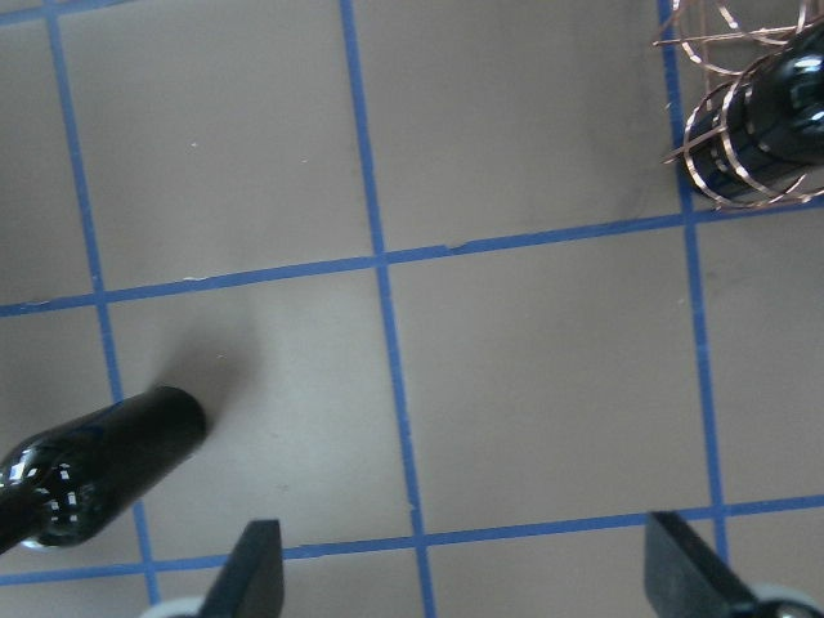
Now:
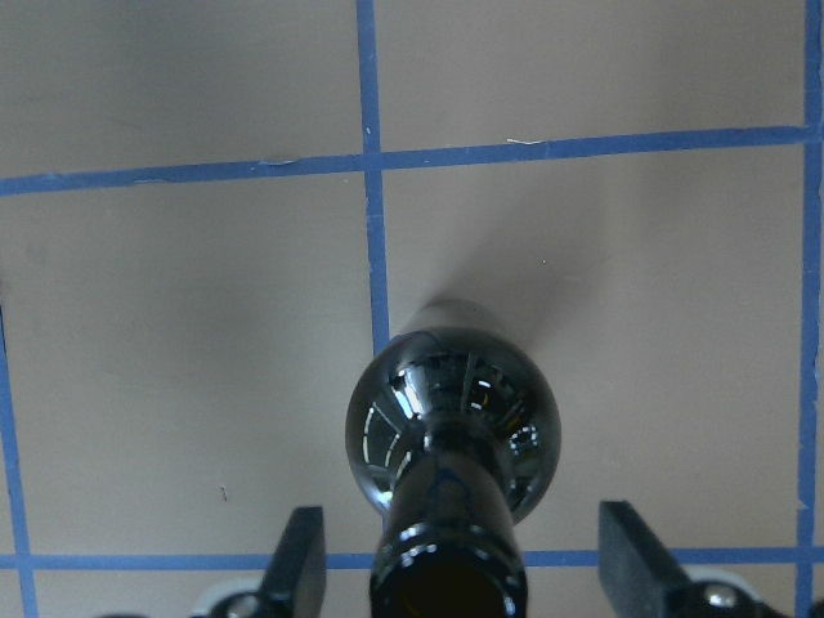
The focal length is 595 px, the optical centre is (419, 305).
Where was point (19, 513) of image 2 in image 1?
out of view
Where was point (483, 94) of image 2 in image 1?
[166, 249]
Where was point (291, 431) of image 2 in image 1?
hidden
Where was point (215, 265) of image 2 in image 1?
[6, 375]
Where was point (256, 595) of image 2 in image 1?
on the gripper
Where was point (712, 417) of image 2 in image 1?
[343, 452]
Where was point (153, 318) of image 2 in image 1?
out of view
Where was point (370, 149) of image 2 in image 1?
[97, 290]
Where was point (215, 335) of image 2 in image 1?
[11, 422]
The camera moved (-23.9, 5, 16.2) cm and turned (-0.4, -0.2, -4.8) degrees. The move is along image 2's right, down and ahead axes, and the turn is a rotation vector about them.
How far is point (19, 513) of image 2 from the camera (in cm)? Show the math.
Match in image 1: out of view, so can't triangulate
Depth by eye ≈ 37.9 cm
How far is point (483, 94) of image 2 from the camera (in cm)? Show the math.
Match in image 1: (166, 249)
Lens distortion: small
Corrected for the turn = (166, 249) rotated by (0.4, 0.2, 4.8) degrees = (174, 224)
Parallax in x = 174 − 483 = -309 px
Pixels from centre = 174 − 419 = -245 px
Depth = (focal length × move right − pixels from centre × move ahead) ÷ parallax = (595 × (-23.9) − (-245) × 16.2) ÷ (-309) = (-14220.5 − (-3969)) ÷ (-309) = -10251.5 ÷ (-309) = 33.2 cm
